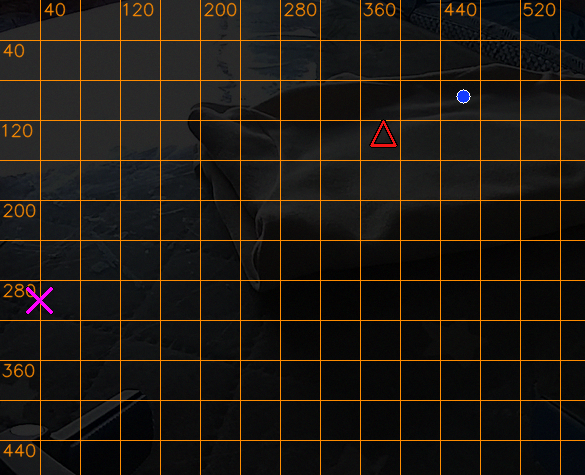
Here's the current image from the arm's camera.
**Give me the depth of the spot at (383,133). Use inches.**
Around 11.4 in.

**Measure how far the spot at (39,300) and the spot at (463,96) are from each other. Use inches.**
Around 10.2 in.

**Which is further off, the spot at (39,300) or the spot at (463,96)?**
The spot at (463,96).

